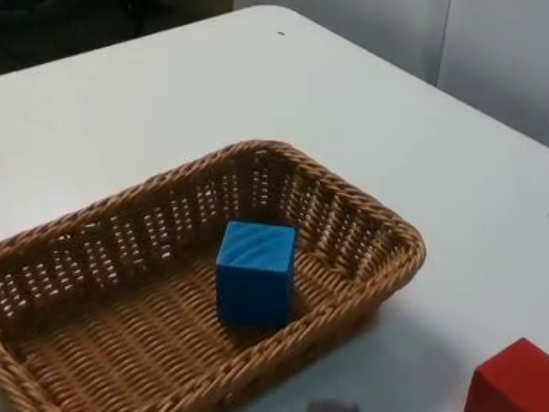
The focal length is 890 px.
Query: Given the point at (314, 208) and the point at (167, 27), return the one farther from the camera.
1: the point at (314, 208)
2: the point at (167, 27)
Result: 2: the point at (167, 27)
Query: What is the distance between the point at (199, 193) and the point at (405, 193), measured point to point?
1: 20.3 centimeters
2: 44.3 centimeters
Result: 1: 20.3 centimeters
Query: which one is more distant the point at (507, 342) or the point at (476, 189)
1: the point at (507, 342)
2: the point at (476, 189)
Result: 2: the point at (476, 189)
Query: Distance of the point at (435, 265) from the lens?
1: 71.6 centimeters
2: 26.7 centimeters
3: 43.7 centimeters
4: 16.3 centimeters
Result: 1: 71.6 centimeters
Query: Is the point at (199, 193) nearer than 140 centimeters to the camera or not?
1: Yes
2: No
Result: 1: Yes
Query: From this vantage point, how far off is the point at (405, 193)?
1: 79.7 centimeters
2: 115.9 centimeters
3: 168.5 centimeters
Result: 1: 79.7 centimeters
Query: What's the as-the-crow-flies distance from the point at (167, 27) to the point at (507, 342)?
1: 97.3 centimeters
2: 210.3 centimeters
3: 454.3 centimeters
Result: 2: 210.3 centimeters
